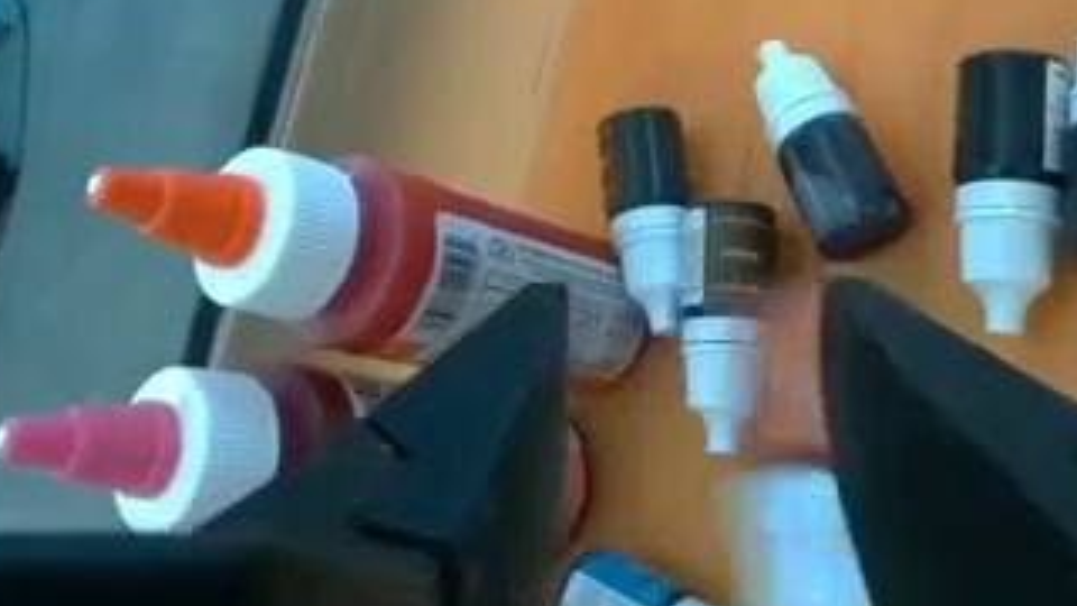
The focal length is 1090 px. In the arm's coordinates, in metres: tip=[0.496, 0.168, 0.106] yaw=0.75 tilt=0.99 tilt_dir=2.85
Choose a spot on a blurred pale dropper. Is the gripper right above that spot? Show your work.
Blurred pale dropper: at (792, 536)
Spot straight below the gripper: (1036, 472)
Offset right in the image ≈ -0.046 m
Offset up in the image ≈ -0.007 m
Image right, in the arm's axes = (cos(yaw), sin(yaw)) = (cos(0.75), sin(0.75)) = (0.732, 0.682)
Image up, in the arm's axes = (-sin(yaw), cos(yaw)) = (-0.682, 0.732)
Move = offset right · image right + offset up · image up = -0.046 · (0.732, 0.682) + (-0.007) · (-0.682, 0.732) = (-0.029, -0.036) m
New position = tip + move = (0.496, 0.168) + (-0.029, -0.036) = (0.467, 0.132) m
Length of the move = √((-0.029)² + (-0.036)²) = 0.046 m
Lined up (within 0.02 m)? 0.046 ≥ 0.02, so no
